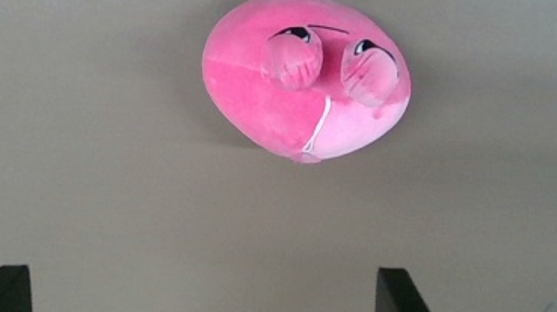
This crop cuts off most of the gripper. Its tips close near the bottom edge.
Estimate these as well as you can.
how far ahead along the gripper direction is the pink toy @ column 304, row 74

Looks like 0.267 meters.

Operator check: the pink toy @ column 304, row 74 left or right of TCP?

Going by the photo, right.

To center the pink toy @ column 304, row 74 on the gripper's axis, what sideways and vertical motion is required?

You'd move 0.056 meters right and 0.044 meters up.

